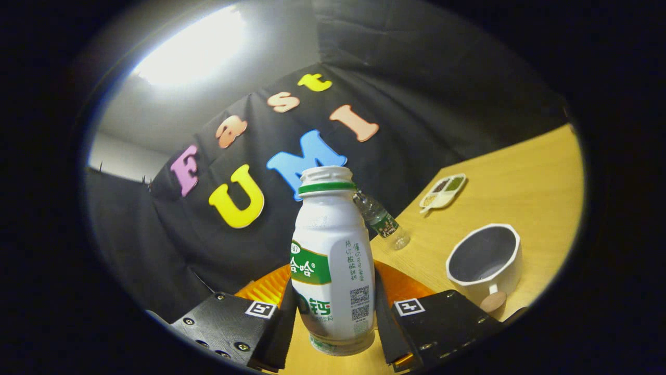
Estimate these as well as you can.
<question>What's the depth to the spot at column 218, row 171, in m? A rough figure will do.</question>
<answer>0.81 meters</answer>
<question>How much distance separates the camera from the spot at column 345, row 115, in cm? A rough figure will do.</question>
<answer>92 centimeters</answer>
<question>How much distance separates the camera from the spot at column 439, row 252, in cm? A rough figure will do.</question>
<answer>27 centimeters</answer>
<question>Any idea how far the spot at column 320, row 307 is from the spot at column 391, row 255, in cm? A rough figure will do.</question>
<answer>36 centimeters</answer>
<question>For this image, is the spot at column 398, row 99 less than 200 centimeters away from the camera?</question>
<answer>yes</answer>
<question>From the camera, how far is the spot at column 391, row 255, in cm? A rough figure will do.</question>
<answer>40 centimeters</answer>
